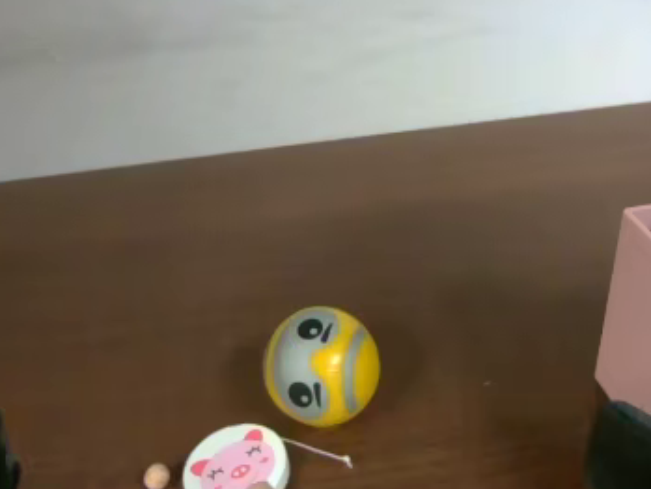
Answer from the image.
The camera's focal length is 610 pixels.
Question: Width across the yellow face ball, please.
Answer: 56 mm.

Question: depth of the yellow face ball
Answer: 281 mm.

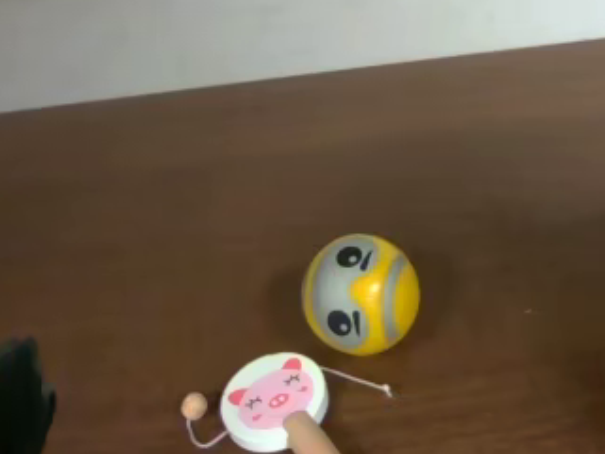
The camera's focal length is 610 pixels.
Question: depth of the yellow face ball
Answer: 281 mm.

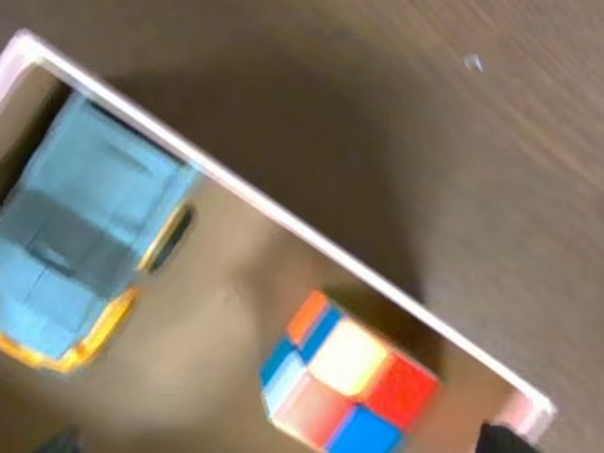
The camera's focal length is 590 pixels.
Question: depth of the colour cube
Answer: 226 mm.

